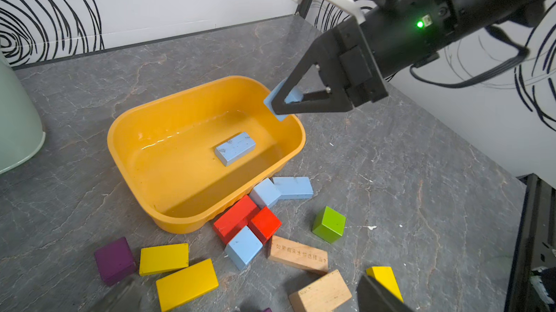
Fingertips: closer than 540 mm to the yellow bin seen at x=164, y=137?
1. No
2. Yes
2. Yes
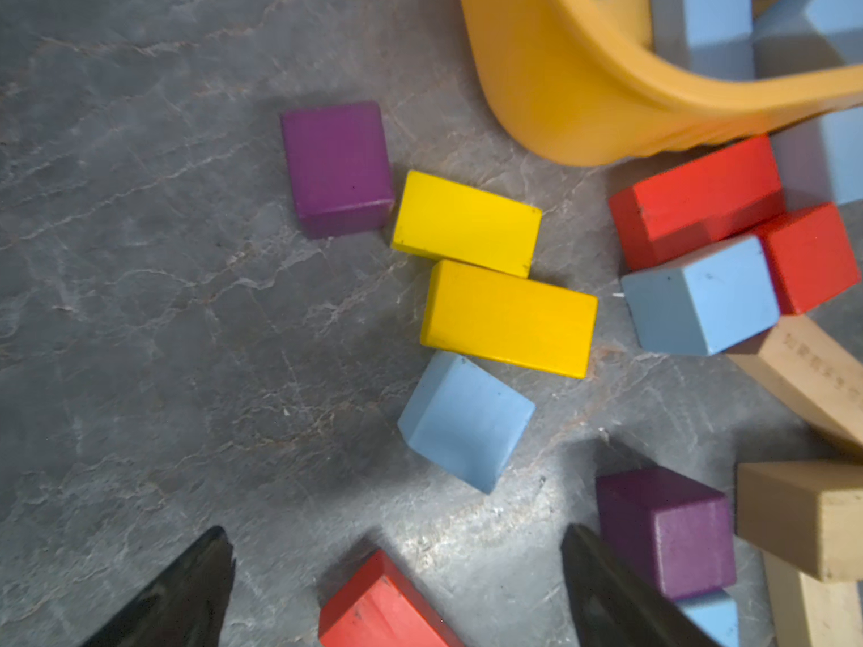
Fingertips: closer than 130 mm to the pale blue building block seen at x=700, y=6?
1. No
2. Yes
1. No
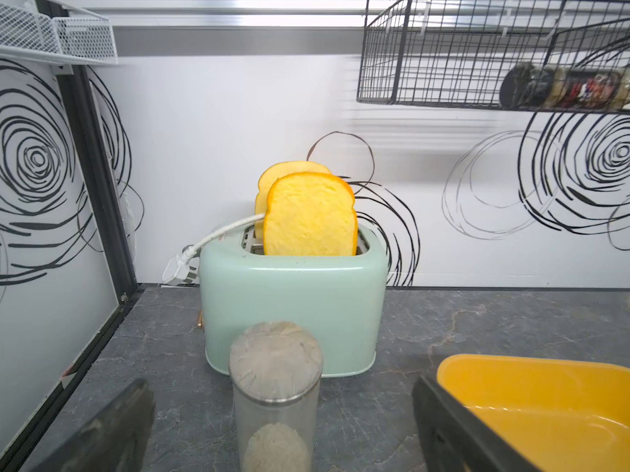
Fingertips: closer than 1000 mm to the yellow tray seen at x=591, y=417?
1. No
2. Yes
2. Yes
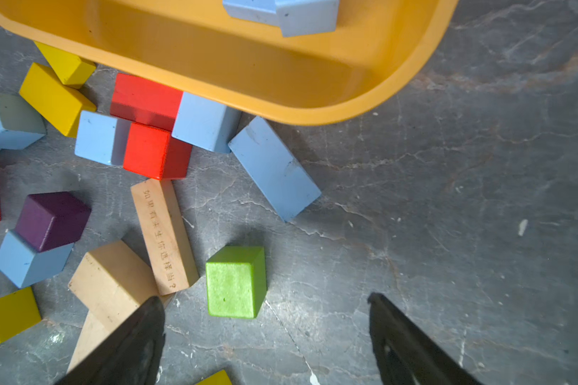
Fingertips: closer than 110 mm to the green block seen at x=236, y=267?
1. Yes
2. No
1. Yes
